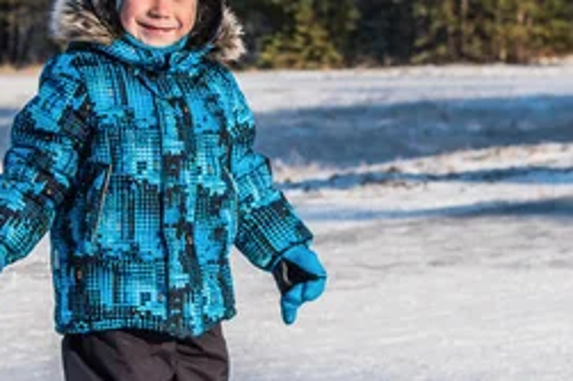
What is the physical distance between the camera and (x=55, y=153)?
403cm

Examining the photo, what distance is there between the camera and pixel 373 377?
6962 millimetres

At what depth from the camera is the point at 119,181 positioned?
4044 millimetres

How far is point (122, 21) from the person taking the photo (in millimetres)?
4146

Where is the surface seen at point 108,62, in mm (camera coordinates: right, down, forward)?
(-370, -266, 4109)

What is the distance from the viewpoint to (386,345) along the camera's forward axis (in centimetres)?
766

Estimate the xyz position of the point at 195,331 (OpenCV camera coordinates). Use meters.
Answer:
(-0.19, 0.29, 4.08)

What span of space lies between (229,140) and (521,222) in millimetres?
8019

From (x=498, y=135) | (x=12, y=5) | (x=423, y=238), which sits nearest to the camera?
(x=423, y=238)

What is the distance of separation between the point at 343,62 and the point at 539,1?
4.54 metres

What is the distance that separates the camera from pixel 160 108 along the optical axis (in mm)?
4083

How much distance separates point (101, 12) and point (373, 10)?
43291 millimetres

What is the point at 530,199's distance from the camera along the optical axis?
13501mm

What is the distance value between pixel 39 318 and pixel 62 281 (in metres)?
4.54

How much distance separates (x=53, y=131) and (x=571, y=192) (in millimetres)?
10120

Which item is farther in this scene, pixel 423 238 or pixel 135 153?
pixel 423 238

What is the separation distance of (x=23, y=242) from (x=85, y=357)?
0.28 m

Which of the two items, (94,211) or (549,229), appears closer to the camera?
(94,211)

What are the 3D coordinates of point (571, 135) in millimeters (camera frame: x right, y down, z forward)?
(3099, -595, 21614)

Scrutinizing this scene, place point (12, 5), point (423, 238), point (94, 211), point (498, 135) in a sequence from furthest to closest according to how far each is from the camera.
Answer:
point (12, 5) > point (498, 135) > point (423, 238) > point (94, 211)

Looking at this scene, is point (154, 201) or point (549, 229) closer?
point (154, 201)

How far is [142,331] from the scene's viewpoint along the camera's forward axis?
403 centimetres

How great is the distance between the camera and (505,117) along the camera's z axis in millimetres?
23763
